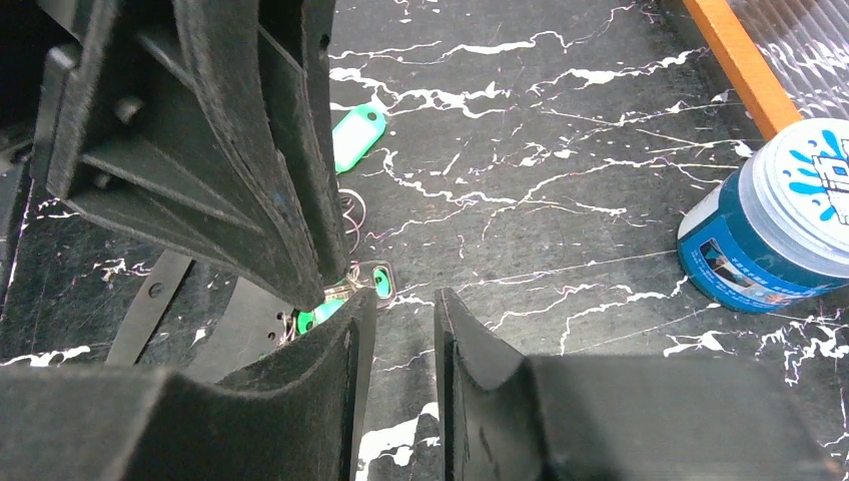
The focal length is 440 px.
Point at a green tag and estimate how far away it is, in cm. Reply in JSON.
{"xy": [360, 127], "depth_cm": 25.5}
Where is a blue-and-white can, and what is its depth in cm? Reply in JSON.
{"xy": [765, 230], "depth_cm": 17.2}
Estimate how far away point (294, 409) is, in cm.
6.4
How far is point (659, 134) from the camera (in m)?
0.261
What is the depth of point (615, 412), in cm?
3.1
